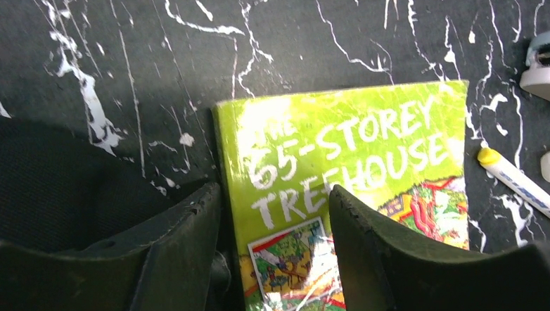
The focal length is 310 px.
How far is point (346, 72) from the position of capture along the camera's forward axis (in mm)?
173

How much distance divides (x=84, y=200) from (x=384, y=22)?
180 millimetres

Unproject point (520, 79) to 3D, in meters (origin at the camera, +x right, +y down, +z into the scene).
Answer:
(0.171, -0.053, 0.207)

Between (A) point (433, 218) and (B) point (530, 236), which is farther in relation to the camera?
(B) point (530, 236)

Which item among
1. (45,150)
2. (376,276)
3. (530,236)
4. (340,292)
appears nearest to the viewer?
(376,276)

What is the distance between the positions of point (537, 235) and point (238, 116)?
253mm

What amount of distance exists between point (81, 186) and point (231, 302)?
0.302 ft

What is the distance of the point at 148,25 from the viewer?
14.4 cm

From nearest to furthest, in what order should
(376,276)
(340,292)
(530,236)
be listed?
(376,276)
(340,292)
(530,236)

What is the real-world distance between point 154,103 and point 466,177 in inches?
7.99

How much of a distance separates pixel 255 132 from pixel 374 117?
61 millimetres

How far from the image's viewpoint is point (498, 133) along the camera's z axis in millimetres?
208

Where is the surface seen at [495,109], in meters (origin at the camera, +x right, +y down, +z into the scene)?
(0.152, -0.032, 0.204)

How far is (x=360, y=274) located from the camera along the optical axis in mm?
93

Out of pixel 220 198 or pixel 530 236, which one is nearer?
pixel 220 198

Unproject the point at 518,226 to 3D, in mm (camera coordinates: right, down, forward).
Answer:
(184, 53, 224)

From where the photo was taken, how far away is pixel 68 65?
0.138m

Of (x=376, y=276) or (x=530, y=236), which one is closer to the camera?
(x=376, y=276)

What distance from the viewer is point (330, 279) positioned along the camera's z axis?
0.489 ft

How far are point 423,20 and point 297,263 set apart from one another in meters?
0.160

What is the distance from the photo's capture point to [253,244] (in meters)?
0.138

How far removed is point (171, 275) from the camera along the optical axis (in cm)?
8.1

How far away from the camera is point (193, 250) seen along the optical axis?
0.101 metres
